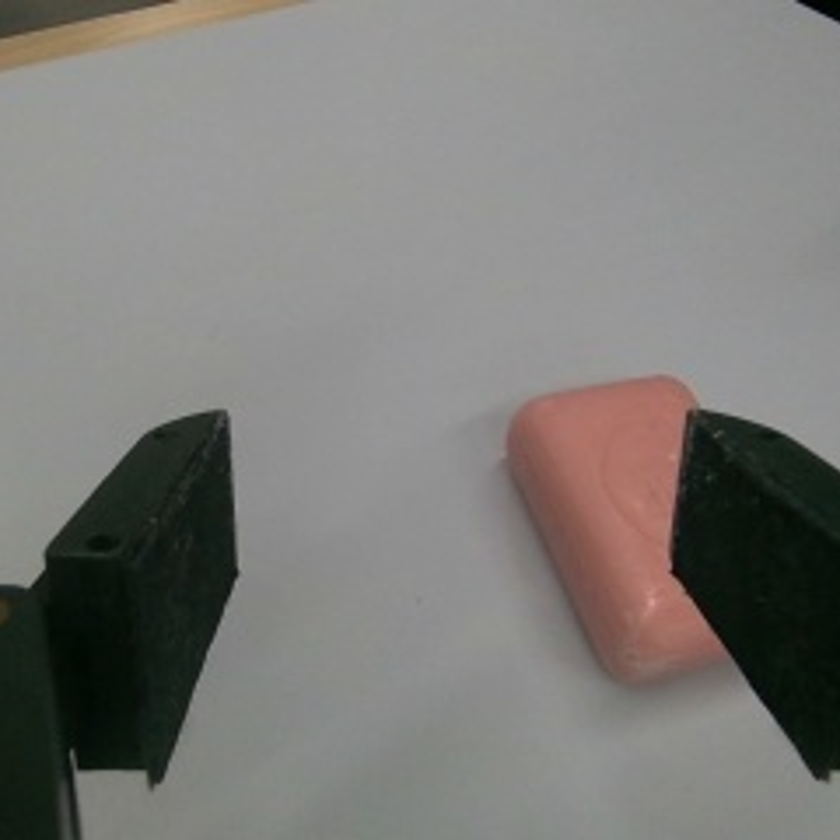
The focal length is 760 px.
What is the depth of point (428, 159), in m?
0.323
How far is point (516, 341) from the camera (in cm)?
25.9
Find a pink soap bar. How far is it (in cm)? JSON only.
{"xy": [593, 435], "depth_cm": 20.0}
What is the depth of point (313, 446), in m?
0.228
